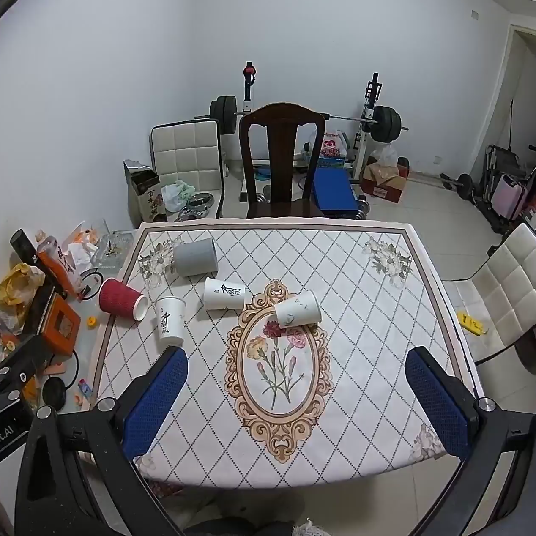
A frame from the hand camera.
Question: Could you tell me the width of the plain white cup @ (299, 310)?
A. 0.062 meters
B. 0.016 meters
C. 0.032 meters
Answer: A

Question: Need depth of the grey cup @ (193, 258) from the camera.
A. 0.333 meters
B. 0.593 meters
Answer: B

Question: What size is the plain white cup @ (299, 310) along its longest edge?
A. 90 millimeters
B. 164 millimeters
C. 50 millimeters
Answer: A

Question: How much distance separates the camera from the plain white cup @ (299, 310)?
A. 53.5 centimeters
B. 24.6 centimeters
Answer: A

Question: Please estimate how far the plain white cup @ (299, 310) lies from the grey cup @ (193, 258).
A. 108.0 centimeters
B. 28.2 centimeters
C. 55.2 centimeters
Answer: B

